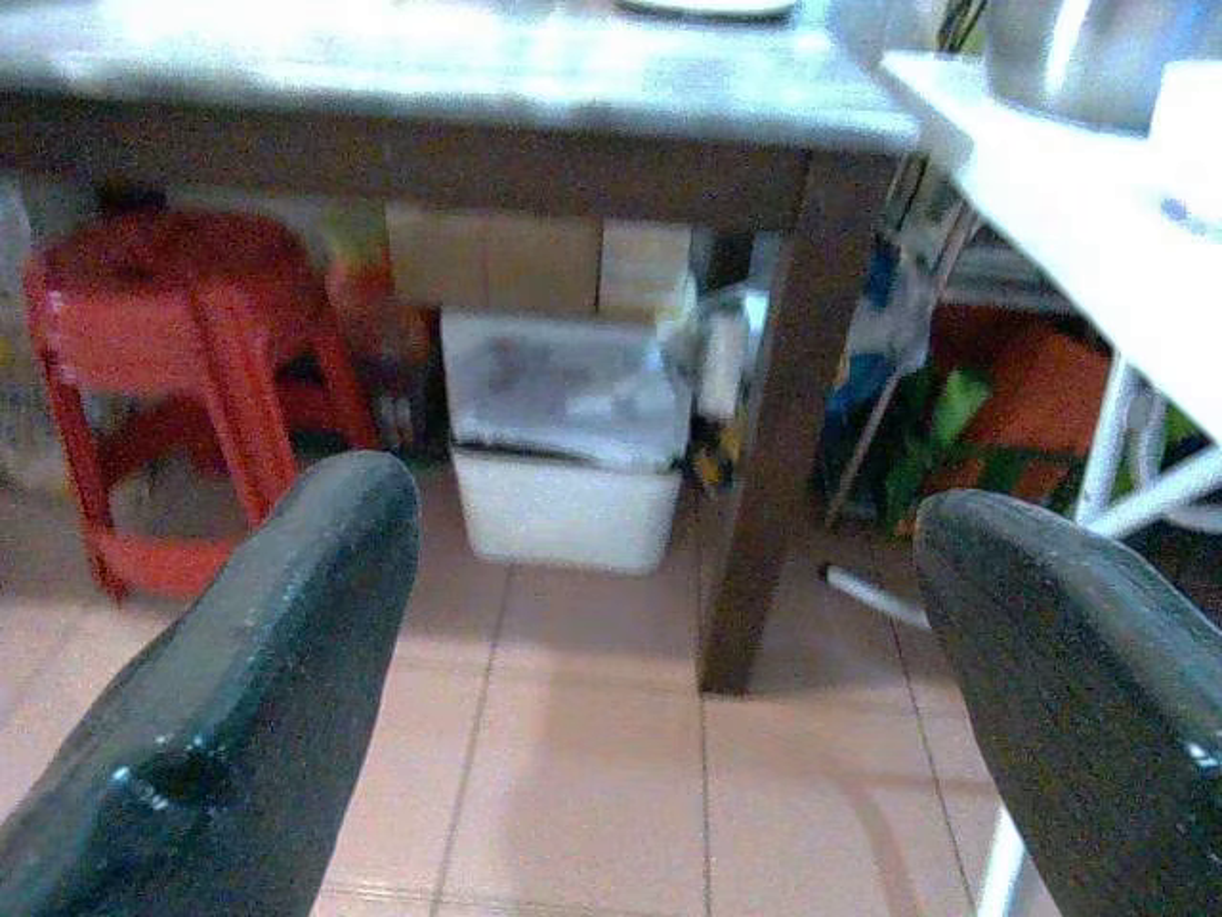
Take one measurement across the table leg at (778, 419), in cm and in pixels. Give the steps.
Actual size ≈ 6.5 cm
Edge pixels: (749, 411), (818, 430)
Size in the image = √((818 − 749)² + (430 − 411)²) = 72 px
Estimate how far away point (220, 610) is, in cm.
6.6
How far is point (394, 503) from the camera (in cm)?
9.2
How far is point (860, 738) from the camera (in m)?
0.951
